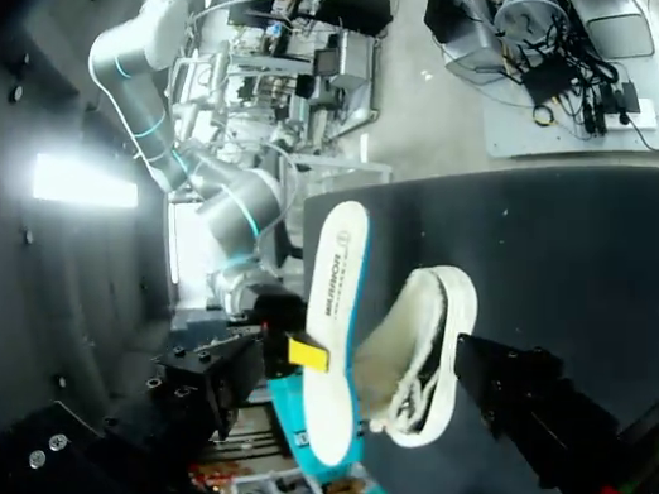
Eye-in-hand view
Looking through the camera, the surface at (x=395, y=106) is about 150 centimetres away.
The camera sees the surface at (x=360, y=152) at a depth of 195 centimetres.
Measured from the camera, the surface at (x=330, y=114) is 230 centimetres away.
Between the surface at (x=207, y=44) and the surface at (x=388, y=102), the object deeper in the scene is the surface at (x=207, y=44).
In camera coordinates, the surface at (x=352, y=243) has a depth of 21 centimetres.
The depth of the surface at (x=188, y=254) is 469 centimetres.
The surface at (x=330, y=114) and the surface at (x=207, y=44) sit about 431 centimetres from each other.
